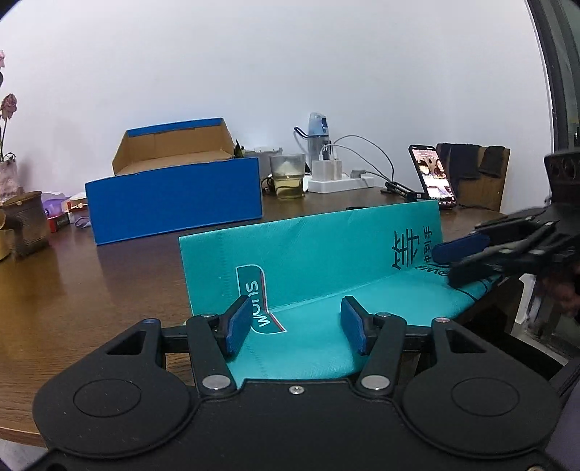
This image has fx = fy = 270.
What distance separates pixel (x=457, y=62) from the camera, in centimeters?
90.5

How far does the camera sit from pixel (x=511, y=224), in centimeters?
19.7

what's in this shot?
A black gripper faces a folded teal item with printed lettering on a brown wooden table, with an open box, a glass, a phone and cables behind it.

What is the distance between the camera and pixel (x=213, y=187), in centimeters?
40.6

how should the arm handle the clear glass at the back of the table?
Gently, keeping it upright

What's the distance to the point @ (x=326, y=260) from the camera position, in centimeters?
18.5

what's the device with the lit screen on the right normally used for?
Calls, messages and apps

